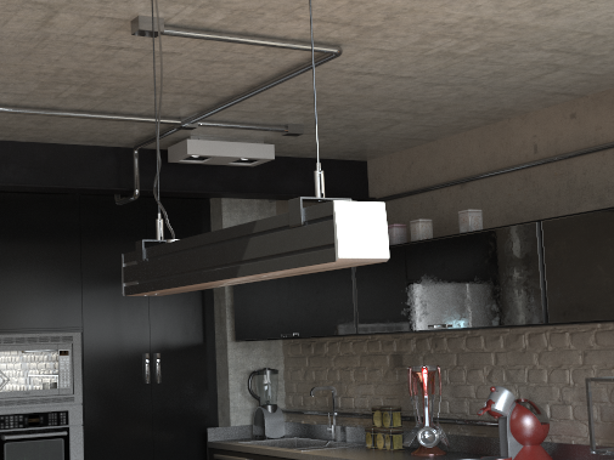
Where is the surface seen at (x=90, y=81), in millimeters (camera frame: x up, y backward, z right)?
(552, -3955, -805)

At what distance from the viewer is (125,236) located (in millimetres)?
6428

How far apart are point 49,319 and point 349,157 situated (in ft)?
6.43

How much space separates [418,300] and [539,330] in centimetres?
55

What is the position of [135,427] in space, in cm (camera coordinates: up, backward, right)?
(-118, -632, -102)

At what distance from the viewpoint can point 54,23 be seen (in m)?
3.24

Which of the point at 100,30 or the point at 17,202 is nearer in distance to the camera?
the point at 100,30

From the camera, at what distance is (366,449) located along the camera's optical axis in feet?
18.2

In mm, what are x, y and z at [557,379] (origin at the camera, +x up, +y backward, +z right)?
(-651, -4784, 1086)

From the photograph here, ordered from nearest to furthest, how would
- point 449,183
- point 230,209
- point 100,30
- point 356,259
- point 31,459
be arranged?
point 356,259 < point 100,30 < point 449,183 < point 31,459 < point 230,209

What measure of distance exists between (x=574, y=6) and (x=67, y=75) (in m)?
1.75

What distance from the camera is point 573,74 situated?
14.0ft

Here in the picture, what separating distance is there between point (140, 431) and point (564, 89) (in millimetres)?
3259

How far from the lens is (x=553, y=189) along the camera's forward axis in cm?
482

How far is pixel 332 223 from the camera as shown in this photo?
209 centimetres

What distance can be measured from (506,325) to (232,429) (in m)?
2.47

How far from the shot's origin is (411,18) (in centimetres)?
342

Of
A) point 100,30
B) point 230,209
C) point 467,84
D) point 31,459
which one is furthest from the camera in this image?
point 230,209

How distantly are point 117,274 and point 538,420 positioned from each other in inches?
109

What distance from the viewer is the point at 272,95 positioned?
433cm

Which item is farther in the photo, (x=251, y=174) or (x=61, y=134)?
(x=251, y=174)

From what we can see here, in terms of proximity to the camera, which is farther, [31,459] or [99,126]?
[31,459]

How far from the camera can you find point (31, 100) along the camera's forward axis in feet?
13.7
